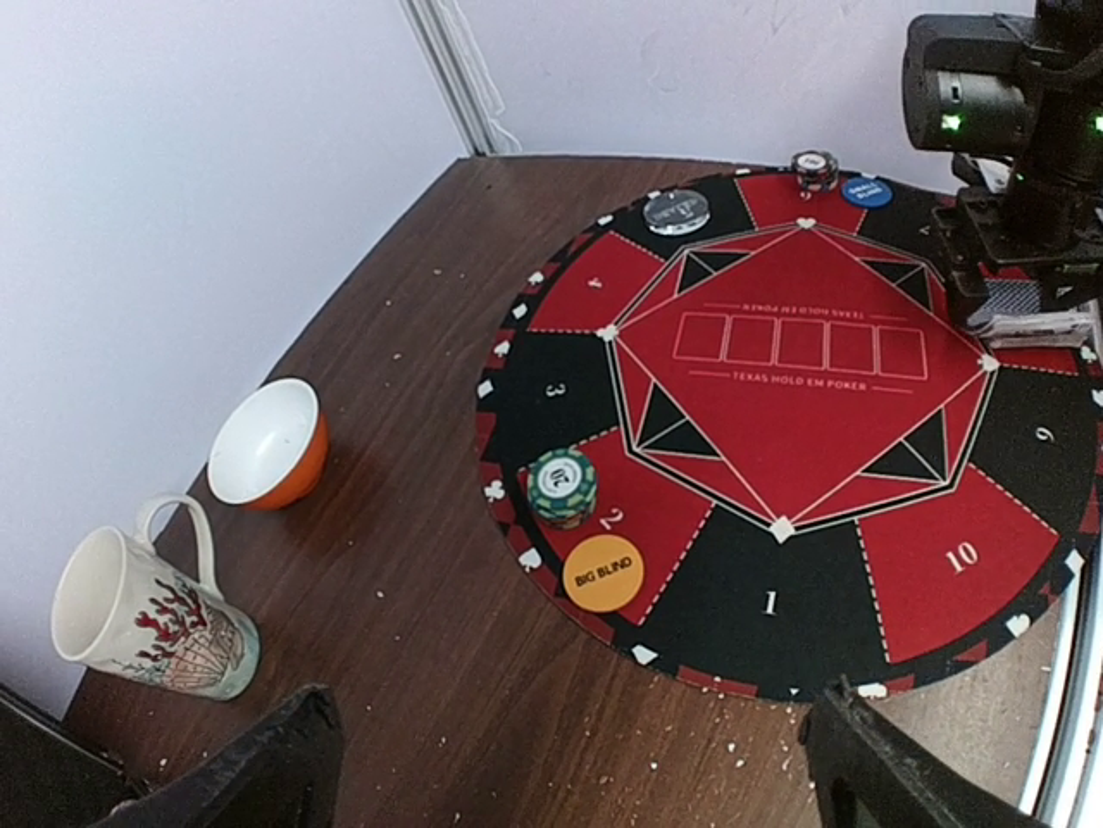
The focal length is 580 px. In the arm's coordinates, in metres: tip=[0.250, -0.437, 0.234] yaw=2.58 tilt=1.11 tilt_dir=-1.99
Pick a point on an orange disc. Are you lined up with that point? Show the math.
Orange disc: at (604, 570)
Where the gripper would land, going straight down: (691, 777)
Error right in the picture ≈ -0.042 m
Error up in the picture ≈ 0.123 m
Picture right, in the arm's axes = (cos(yaw), sin(yaw)) = (cos(2.58), sin(2.58)) = (-0.846, 0.533)
Picture up, in the arm's axes = (-sin(yaw), cos(yaw)) = (-0.533, -0.846)
Move = error right × picture right + error up × picture up = -0.042 × (-0.846, 0.533) + 0.123 × (-0.533, -0.846) = (-0.030, -0.126) m
Goal = tip + move = (0.250, -0.437) + (-0.030, -0.126) = (0.220, -0.563) m
Distance to move = √((-0.030)² + (-0.126)²) = 0.130 m
Lined up (within 0.02 m)? 0.130 ≥ 0.02, so no
